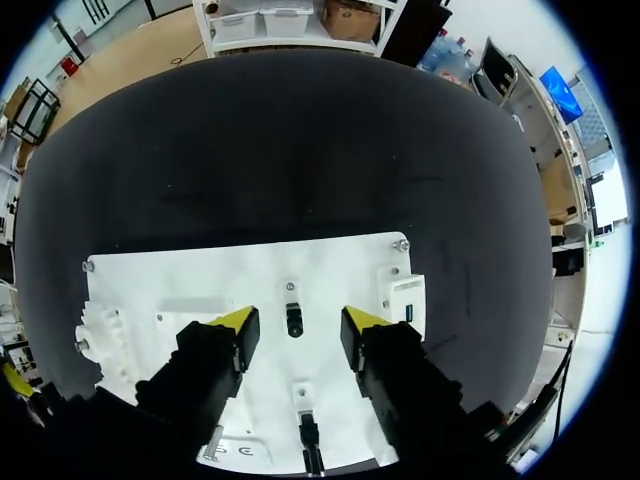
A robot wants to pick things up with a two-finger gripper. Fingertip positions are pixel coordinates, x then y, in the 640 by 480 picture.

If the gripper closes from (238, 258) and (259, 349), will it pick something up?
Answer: No

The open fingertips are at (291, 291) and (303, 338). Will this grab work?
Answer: Yes

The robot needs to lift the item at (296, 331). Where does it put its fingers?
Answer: [[270, 318], [318, 313]]

